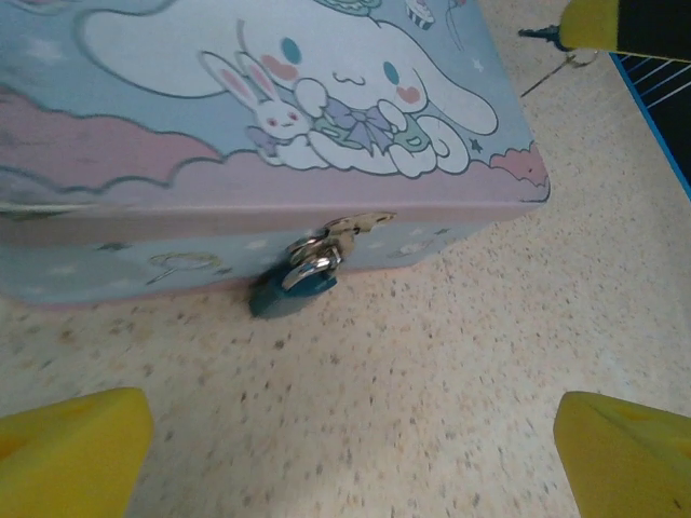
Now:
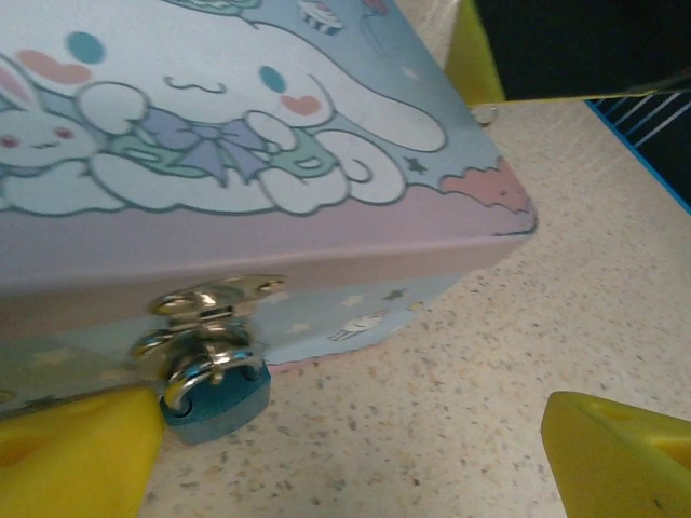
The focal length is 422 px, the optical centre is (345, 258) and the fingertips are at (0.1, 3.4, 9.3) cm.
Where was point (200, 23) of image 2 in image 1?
[347, 24]
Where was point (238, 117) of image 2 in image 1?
[374, 104]
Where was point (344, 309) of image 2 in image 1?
[408, 237]
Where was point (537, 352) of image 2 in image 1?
[523, 268]
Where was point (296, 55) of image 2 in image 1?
[404, 51]
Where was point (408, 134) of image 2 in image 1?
[473, 120]
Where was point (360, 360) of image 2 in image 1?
[397, 274]
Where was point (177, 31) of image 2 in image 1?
[335, 33]
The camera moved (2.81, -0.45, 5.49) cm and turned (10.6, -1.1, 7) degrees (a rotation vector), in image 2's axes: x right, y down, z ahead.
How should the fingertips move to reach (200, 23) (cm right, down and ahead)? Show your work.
Match in image 1: (347, 24)
Lens distortion: small
Without the rotation = (347, 24) rotated by (-10.6, 1.1, -7) degrees = (333, 118)
Parallax in x = 333 - 200 = 133 px
Pixels from centre = 333 - 345 = -12 px
Depth = (focal length · move right - pixels from centre · move ahead) / parallax = (422 · 2.81 - (-12) · 5.49) / 133 = (1185.82 - (-65.88)) / 133 = 1251.7 / 133 = 9.4 cm
Right of the camera = (x - centre x) · depth / focal length = (200 - 345) · 9.4 / 422 = -3.2 cm
Down from the camera = (y - centre y) · depth / focal length = (23 - 258) · 9.4 / 422 = -5.2 cm
From the fingertips = (right, down, depth) - fingertips = (-3.2, -5.2, 9.4) - (0.1, 3.4, 9.3) = (-3.3, -8.6, 0.1) cm
Is that point where the fingertips would close? no
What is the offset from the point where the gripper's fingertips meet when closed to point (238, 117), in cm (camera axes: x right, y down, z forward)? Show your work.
Match in image 1: (374, 104)
Lens distortion: small
Without the rotation = (374, 104) rotated by (-10.6, 1.1, -7) degrees = (367, 185)
Parallax in x = 367 - 238 = 129 px
Pixels from centre = 367 - 345 = 22 px
Depth = (focal length · move right - pixels from centre · move ahead) / parallax = (422 · 2.81 - 22 · 5.49) / 129 = (1185.82 - 120.78) / 129 = 1065.04 / 129 = 8.3 cm
Right of the camera = (x - centre x) · depth / focal length = (238 - 345) · 8.3 / 422 = -2.1 cm
Down from the camera = (y - centre y) · depth / focal length = (117 - 258) · 8.3 / 422 = -2.8 cm
From the fingertips = (right, down, depth) - fingertips = (-2.1, -2.8, 8.3) - (0.1, 3.4, 9.3) = (-2.2, -6.2, -1.0) cm
Is that point where the fingertips would close? no
